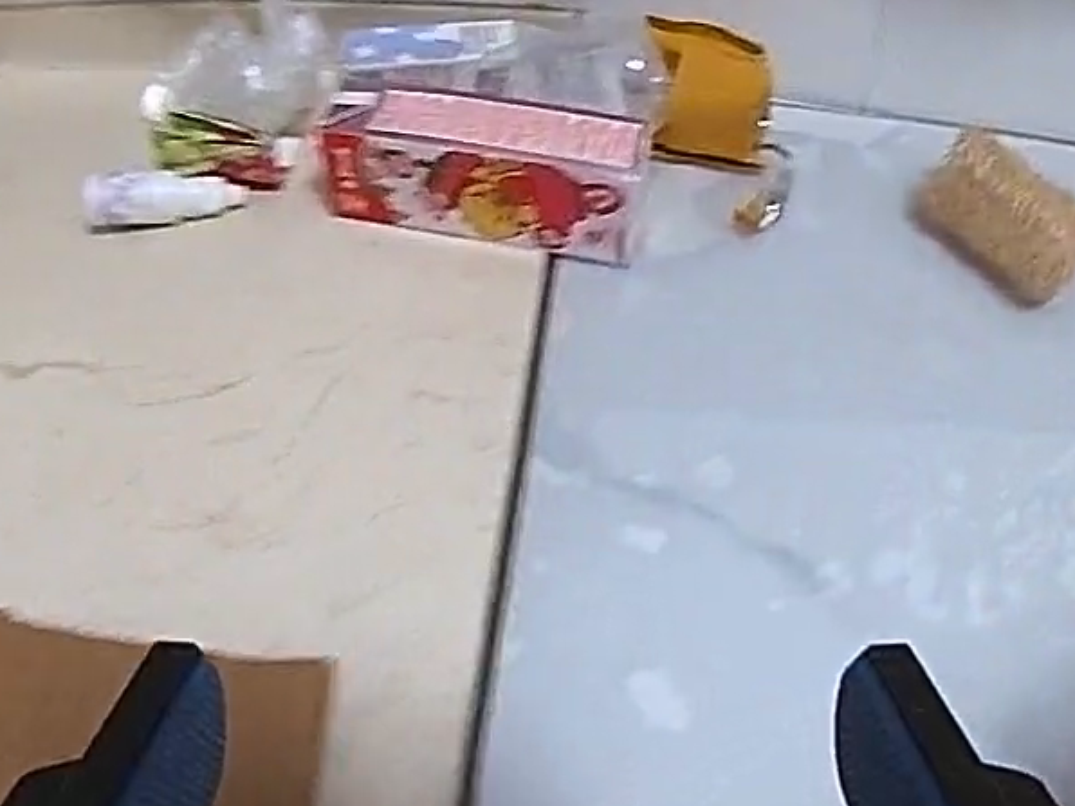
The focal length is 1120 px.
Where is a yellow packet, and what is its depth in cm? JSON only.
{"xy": [713, 91], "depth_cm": 46.6}
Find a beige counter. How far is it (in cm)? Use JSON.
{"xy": [18, 406], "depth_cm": 40.6}
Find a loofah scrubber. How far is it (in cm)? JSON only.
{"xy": [1010, 238], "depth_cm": 43.2}
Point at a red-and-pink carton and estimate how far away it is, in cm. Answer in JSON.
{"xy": [478, 181], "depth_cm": 44.2}
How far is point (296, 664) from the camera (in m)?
0.33
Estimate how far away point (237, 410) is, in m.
0.41
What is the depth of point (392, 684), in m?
0.34
